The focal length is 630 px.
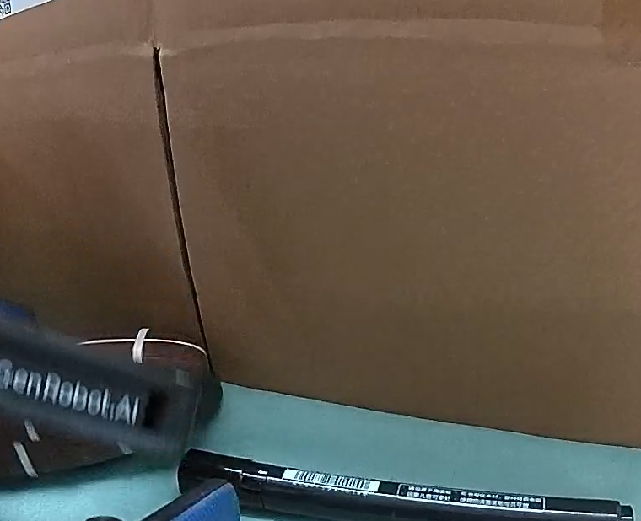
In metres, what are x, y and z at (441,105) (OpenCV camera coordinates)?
(0.031, -0.042, 0.163)

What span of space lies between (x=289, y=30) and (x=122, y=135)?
0.251 feet

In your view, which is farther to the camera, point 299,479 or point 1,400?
point 299,479

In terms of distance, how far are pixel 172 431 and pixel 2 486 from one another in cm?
9.8

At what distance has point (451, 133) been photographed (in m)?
0.164

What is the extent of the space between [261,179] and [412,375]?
0.257 ft

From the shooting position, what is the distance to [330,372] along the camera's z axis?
21.3 centimetres

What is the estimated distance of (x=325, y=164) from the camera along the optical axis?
0.607 feet

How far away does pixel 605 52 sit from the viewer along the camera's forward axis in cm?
13.8

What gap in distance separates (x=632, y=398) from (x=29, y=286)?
0.255 m

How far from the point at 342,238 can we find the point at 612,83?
0.296 ft

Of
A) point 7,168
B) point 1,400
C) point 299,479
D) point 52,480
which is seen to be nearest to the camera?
point 1,400

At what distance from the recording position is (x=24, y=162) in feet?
0.806

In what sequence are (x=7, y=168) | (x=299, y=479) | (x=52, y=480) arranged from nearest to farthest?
(x=299, y=479) → (x=52, y=480) → (x=7, y=168)

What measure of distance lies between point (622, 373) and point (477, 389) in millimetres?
46

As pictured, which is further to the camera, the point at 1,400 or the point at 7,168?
the point at 7,168

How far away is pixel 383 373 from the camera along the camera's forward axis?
20.4 centimetres

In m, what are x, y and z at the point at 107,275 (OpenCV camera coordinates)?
(-0.087, 0.004, 0.247)

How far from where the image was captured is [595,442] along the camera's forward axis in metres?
0.176

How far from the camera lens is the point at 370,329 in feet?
0.654

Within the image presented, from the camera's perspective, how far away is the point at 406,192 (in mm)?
177

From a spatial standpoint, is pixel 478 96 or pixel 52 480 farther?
pixel 52 480

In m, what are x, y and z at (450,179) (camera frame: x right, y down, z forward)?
(0.035, -0.022, 0.169)
